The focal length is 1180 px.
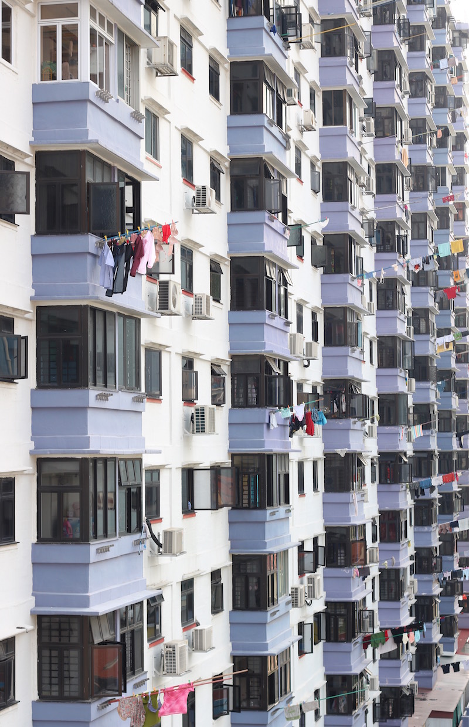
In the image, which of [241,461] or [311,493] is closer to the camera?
[241,461]

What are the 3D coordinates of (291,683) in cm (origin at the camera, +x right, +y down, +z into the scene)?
(152, 853, 3150)

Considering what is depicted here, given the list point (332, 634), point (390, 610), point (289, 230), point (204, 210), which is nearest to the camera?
point (204, 210)

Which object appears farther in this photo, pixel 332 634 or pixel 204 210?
pixel 332 634

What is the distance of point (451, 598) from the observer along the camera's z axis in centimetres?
6406

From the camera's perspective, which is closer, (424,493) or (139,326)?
(139,326)

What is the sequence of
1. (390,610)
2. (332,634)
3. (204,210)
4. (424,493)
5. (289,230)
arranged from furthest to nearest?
1. (424,493)
2. (390,610)
3. (332,634)
4. (289,230)
5. (204,210)

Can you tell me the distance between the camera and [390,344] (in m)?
47.1

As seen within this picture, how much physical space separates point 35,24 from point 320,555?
2137 centimetres

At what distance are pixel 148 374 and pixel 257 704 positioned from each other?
8.96 m

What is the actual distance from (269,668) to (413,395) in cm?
3060

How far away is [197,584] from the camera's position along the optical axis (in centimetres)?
2473

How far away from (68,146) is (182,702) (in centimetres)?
977

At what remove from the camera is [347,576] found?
37.2m

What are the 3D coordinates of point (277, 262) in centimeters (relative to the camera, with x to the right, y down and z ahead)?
(105, -246, 2881)

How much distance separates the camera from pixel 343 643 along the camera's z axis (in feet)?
120

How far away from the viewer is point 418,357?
57.5 metres

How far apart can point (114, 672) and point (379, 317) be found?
31.0m

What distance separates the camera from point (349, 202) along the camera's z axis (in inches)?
1512

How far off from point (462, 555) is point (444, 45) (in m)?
31.9

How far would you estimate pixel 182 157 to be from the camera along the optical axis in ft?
80.4

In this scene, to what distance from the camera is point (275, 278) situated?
28.7 metres

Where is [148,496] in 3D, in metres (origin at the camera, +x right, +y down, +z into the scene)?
(-1.62, 2.49, 22.17)
